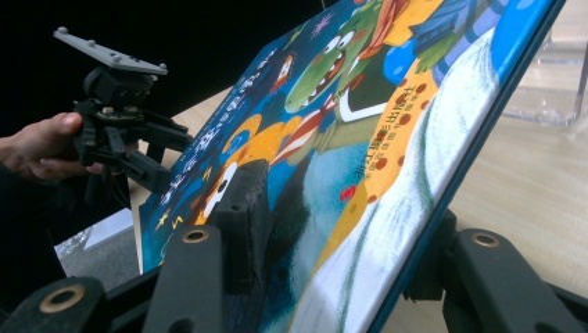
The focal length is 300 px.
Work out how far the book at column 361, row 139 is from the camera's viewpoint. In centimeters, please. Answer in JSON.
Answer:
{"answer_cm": 8.7}
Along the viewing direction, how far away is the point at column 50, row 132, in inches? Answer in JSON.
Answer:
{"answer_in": 11.2}
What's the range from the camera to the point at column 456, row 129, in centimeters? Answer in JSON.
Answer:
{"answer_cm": 6.5}
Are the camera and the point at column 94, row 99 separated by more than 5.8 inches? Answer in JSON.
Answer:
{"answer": true}
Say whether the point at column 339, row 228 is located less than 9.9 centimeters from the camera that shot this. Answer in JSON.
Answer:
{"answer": true}
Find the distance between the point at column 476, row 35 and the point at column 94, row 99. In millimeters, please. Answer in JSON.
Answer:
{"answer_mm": 323}
